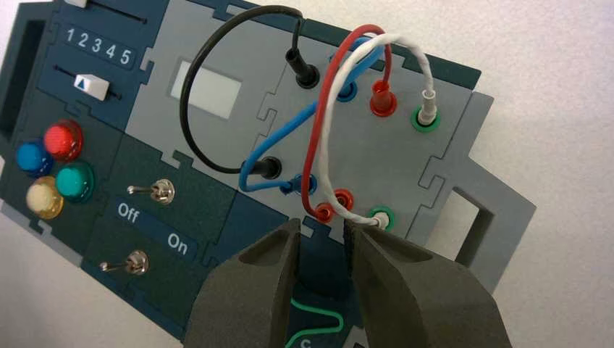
range to the point at column 140, row 27 (cm): 21.4
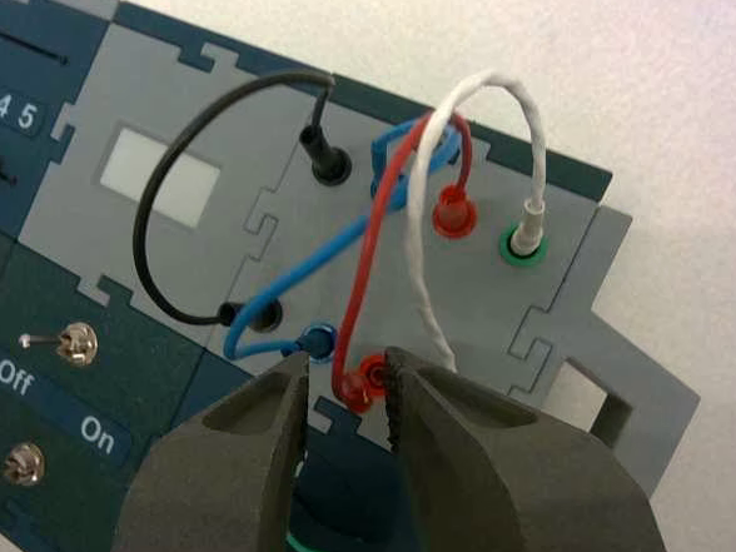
range to the point at column 632, row 505 (cm): 7.5
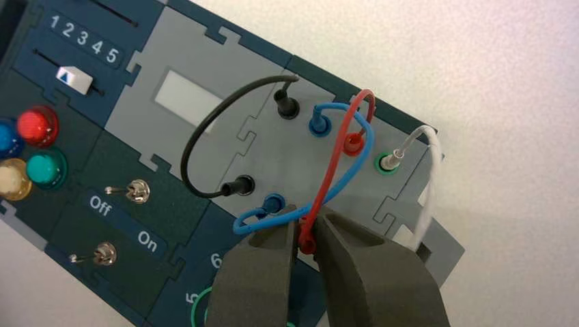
range to the point at column 107, row 274 (cm): 20.9
